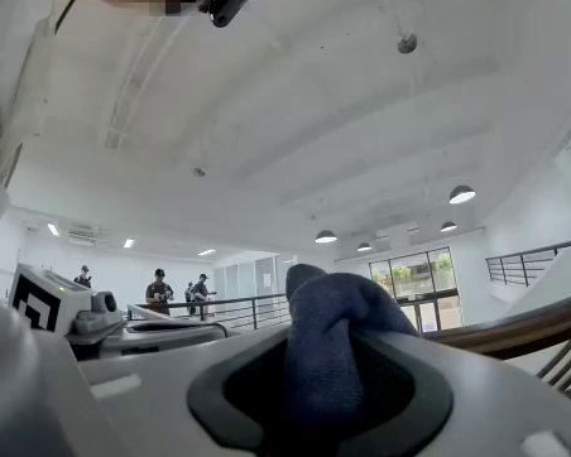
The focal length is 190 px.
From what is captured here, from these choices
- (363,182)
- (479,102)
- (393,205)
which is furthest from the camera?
(393,205)

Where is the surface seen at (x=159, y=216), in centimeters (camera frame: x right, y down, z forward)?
(-219.6, -21.0, 314.5)

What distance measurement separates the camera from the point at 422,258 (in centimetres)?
594.5

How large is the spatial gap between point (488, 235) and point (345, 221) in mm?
4879

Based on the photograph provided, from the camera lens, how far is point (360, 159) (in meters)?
3.53

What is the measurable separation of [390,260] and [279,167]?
229.06 inches

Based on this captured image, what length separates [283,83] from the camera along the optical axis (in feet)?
6.93

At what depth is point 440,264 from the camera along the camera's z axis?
17.916 feet

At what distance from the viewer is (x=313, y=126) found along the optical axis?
2.83 meters

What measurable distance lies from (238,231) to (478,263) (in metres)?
7.64

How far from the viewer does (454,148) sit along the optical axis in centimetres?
274.0

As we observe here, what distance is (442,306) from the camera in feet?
16.77

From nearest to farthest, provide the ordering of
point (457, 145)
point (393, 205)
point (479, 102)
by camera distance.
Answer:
point (479, 102) < point (457, 145) < point (393, 205)

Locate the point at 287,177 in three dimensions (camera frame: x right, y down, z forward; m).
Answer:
(0.024, -1.116, 4.106)

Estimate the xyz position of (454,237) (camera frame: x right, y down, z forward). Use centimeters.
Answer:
(565.2, 30.8, 486.8)

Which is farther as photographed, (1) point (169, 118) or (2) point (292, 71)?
(1) point (169, 118)

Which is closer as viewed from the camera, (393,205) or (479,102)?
(479,102)

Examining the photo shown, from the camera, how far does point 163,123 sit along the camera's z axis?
2482 mm

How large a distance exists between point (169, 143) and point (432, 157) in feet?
16.29

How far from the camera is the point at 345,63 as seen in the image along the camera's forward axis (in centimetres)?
179.1

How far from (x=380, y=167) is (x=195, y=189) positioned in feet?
12.50

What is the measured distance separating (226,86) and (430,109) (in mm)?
3003
